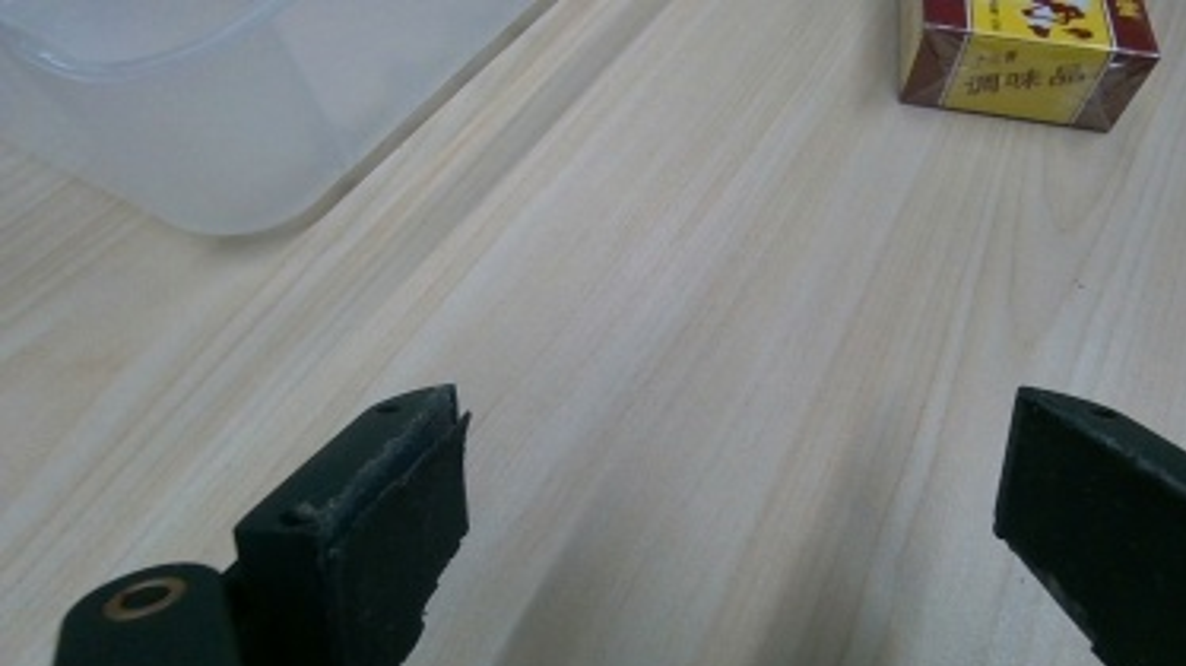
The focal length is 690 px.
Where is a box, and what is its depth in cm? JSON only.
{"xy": [1048, 61], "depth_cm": 17.4}
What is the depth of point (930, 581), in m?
0.126
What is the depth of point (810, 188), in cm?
17.5
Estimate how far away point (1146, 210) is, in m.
0.175
